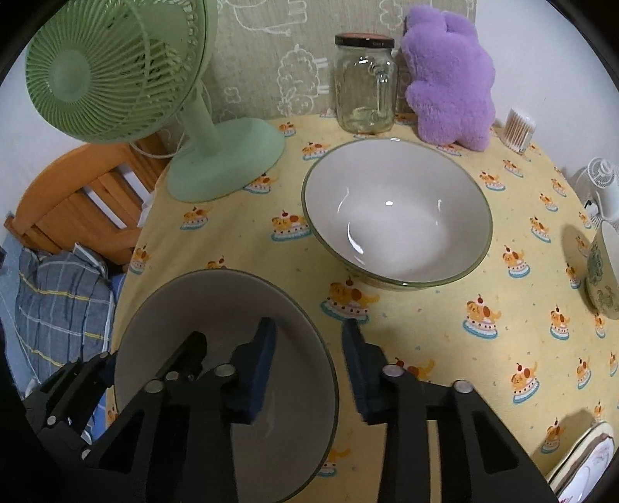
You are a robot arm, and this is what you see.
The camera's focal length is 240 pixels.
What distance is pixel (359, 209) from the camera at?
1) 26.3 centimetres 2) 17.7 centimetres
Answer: 2) 17.7 centimetres
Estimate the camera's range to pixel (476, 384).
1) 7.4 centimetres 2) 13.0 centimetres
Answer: 2) 13.0 centimetres
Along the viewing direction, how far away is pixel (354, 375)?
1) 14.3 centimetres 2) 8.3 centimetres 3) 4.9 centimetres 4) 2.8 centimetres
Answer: 2) 8.3 centimetres
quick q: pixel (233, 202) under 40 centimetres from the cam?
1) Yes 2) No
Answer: 1) Yes
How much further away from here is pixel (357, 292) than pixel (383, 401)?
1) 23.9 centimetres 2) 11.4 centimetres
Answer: 2) 11.4 centimetres
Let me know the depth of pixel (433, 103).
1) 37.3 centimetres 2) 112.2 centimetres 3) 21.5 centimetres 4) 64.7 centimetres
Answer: 3) 21.5 centimetres
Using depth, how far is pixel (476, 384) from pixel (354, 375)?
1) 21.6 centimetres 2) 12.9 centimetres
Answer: 2) 12.9 centimetres
